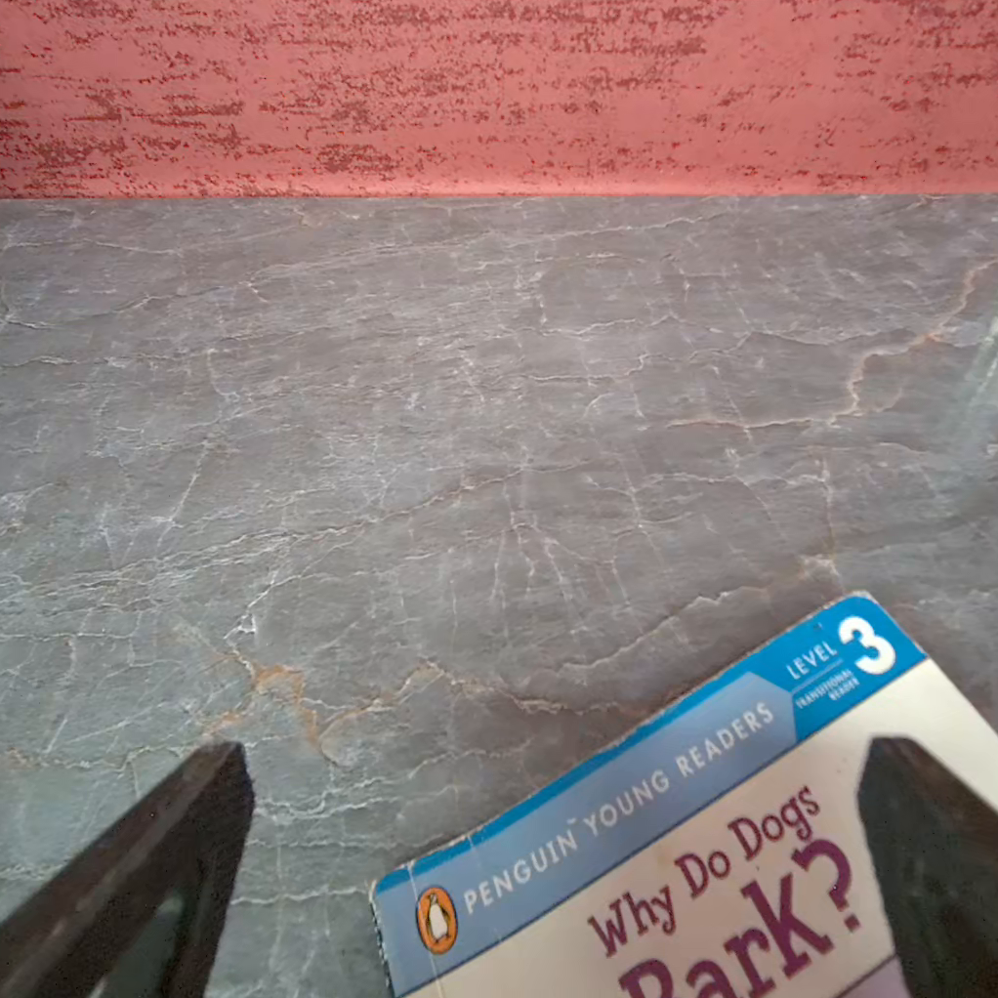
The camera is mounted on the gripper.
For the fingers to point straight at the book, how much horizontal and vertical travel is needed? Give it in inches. right: 1.2 inches / down: 2.9 inches
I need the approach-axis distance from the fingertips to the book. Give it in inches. roughly 1.2 inches
